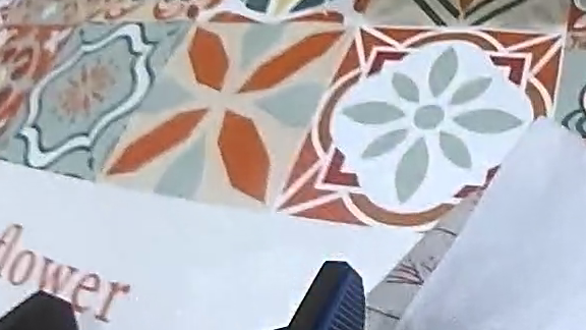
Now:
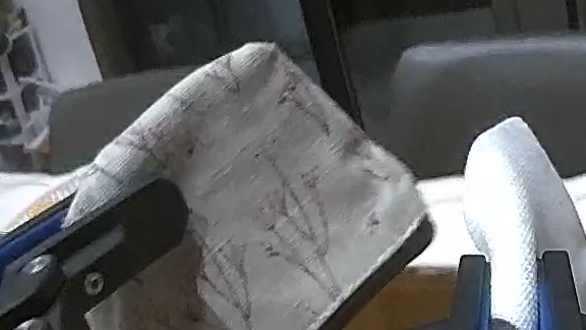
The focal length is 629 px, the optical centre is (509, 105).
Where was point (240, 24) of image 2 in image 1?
out of view
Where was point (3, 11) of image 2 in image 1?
out of view
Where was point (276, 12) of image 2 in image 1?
out of view
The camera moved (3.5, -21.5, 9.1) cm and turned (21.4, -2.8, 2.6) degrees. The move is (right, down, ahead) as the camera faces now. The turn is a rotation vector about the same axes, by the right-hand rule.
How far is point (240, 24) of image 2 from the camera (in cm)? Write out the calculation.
Match in image 1: out of view, so can't triangulate
Depth by eye ≈ 166.4 cm
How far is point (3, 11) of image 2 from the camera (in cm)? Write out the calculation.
Match in image 1: out of view, so can't triangulate
Depth by eye ≈ 156.5 cm
